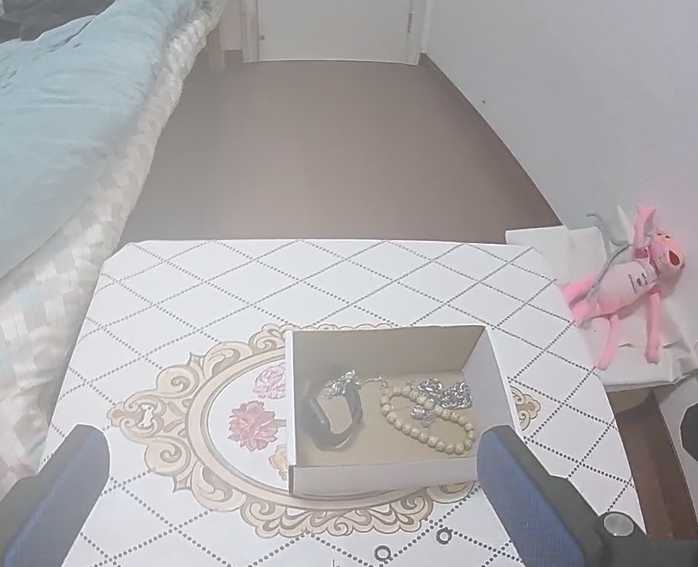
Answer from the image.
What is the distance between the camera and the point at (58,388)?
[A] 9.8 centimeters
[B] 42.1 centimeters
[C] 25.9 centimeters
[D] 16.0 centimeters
[B] 42.1 centimeters
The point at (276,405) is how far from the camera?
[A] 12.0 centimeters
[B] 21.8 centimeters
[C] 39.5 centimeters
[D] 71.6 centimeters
[C] 39.5 centimeters
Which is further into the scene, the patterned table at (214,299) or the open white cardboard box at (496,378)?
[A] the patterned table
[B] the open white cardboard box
[A] the patterned table
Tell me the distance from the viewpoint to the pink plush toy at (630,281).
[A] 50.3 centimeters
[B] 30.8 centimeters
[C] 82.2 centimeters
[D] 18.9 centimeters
[C] 82.2 centimeters
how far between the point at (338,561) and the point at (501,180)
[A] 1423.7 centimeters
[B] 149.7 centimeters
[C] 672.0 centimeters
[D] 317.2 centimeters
[B] 149.7 centimeters
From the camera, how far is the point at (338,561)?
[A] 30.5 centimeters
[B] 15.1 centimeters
[A] 30.5 centimeters
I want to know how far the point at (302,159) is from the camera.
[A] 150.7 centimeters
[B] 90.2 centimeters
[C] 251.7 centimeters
[A] 150.7 centimeters
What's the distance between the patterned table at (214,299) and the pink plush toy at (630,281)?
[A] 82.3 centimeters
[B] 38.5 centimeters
[A] 82.3 centimeters
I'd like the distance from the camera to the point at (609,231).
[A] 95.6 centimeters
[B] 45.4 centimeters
[A] 95.6 centimeters
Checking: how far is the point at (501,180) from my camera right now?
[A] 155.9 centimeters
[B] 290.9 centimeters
[A] 155.9 centimeters
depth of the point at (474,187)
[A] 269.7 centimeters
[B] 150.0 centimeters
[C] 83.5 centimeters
[B] 150.0 centimeters
